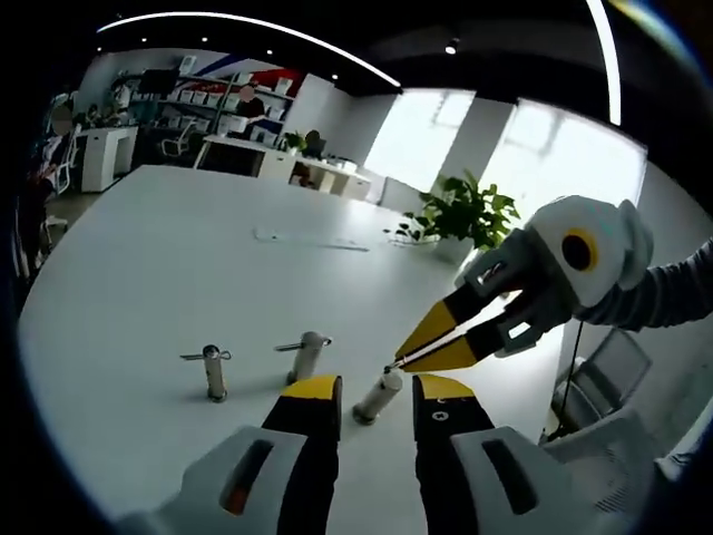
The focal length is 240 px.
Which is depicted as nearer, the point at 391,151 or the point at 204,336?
the point at 204,336

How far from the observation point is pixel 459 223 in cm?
79.2

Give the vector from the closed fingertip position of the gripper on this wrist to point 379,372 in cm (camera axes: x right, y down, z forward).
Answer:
(0.6, 6.3, 15.3)

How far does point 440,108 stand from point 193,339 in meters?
4.079

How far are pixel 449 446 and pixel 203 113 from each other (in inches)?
210.22

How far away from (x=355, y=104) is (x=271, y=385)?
607.7 cm

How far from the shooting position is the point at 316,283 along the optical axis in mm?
385

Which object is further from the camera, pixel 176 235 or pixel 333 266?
pixel 333 266

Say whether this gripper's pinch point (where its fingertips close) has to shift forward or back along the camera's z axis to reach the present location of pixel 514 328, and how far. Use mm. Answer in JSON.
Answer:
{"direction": "forward", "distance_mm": 23}

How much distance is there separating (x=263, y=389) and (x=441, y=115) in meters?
3.966

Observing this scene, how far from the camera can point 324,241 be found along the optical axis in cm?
56.0

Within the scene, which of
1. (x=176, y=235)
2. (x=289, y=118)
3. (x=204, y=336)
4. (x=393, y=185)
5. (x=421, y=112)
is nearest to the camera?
(x=204, y=336)

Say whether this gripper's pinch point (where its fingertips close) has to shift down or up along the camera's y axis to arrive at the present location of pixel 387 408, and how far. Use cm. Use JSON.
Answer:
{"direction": "down", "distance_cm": 8.7}

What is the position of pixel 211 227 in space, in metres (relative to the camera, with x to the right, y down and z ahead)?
(-0.318, -0.089, 0.383)

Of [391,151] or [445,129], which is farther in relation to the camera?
[391,151]

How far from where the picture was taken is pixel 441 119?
296.8cm

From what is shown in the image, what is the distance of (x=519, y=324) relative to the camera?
138 millimetres

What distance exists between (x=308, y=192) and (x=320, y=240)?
1.783ft

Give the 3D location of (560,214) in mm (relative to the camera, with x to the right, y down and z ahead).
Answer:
(111, -34, 102)

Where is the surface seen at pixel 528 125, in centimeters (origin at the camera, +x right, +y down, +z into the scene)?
(191.7, -180.5, 198.0)

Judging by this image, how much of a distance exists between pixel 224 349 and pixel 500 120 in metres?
3.314

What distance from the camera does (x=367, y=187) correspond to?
11.056 feet

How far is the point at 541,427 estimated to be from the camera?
0.254 m

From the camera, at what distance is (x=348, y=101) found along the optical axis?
4579mm

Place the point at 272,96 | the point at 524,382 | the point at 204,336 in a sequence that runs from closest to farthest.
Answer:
1. the point at 204,336
2. the point at 524,382
3. the point at 272,96

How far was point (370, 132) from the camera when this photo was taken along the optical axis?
13.729 ft

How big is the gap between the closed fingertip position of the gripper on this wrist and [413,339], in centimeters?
4.4
